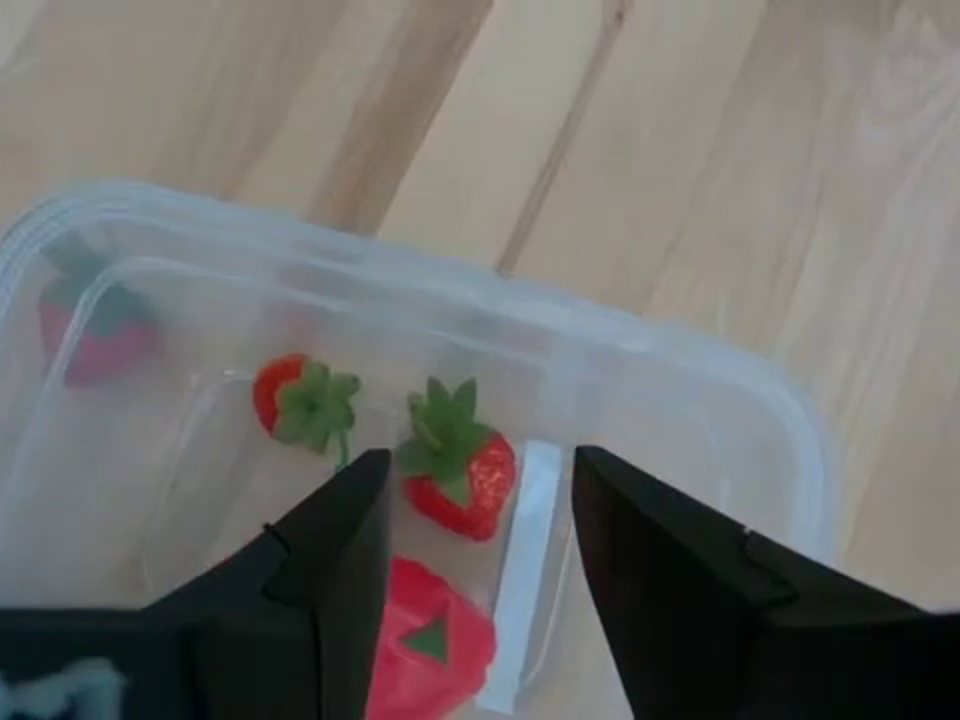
jaw alignment to the container at (17, 261): left by 3.4 inches, up by 1.2 inches
end effector to the container at (17, 261) axial: 1.0 inches
